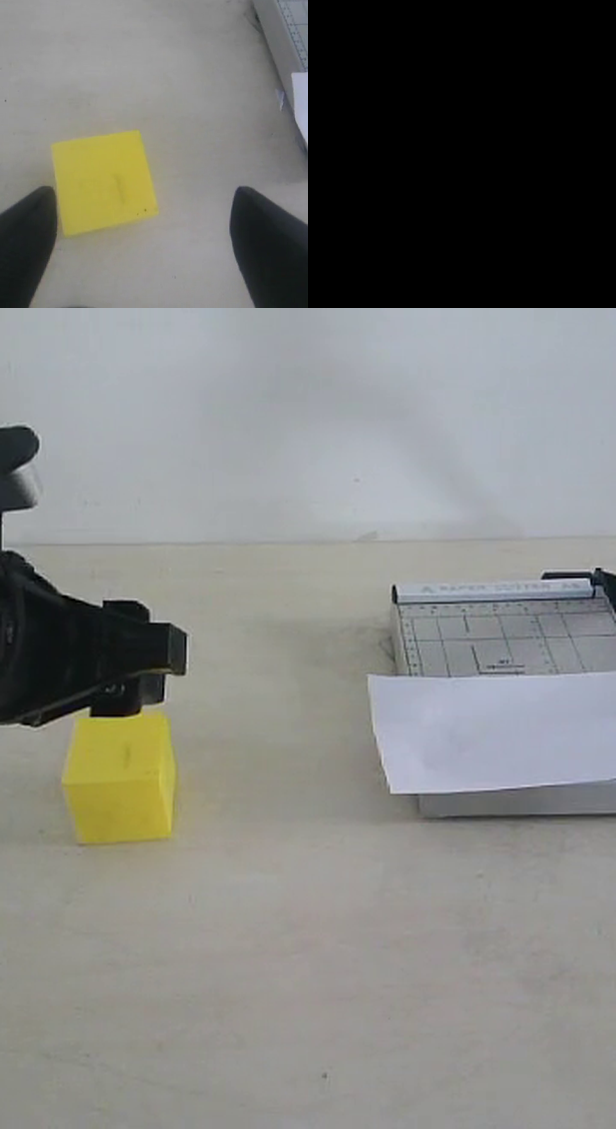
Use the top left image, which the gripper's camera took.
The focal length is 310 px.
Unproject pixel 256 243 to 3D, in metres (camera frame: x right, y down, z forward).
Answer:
(0.032, 0.028, 0.100)

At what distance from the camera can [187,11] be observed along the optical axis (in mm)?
342

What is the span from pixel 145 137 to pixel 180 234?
3.48 inches

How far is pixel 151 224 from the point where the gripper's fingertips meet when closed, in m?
0.142

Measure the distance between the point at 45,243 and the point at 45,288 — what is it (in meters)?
0.014

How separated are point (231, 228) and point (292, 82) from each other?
0.219 metres

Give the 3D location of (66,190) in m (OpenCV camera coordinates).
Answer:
(-0.054, 0.023, 0.197)

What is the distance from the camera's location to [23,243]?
0.082 meters

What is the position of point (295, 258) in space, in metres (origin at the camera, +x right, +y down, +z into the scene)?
(0.033, 0.025, 0.076)

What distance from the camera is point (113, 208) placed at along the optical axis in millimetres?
198

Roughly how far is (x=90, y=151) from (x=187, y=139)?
11.1 centimetres

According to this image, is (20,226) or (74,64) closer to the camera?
(20,226)

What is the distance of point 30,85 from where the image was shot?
0.928 ft

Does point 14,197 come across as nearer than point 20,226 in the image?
No

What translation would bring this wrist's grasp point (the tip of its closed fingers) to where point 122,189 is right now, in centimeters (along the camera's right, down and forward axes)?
(-2.1, -0.4, 8.2)

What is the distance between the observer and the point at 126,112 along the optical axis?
289 millimetres

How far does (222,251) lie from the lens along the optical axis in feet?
0.860

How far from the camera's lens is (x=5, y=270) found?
0.233ft

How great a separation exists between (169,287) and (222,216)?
72mm

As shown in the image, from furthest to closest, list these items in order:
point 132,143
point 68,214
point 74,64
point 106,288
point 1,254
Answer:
point 74,64
point 106,288
point 132,143
point 68,214
point 1,254

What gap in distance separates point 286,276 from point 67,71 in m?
0.264

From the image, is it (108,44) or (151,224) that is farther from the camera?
(108,44)

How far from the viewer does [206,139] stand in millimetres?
293

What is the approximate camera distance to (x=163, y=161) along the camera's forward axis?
0.279 metres

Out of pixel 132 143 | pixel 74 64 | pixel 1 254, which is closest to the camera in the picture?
pixel 1 254

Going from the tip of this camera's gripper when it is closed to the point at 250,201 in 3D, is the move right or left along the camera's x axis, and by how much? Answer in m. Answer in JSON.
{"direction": "right", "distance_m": 0.030}

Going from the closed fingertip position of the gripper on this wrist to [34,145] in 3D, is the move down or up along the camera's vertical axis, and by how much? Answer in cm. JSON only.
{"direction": "up", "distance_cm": 3.4}
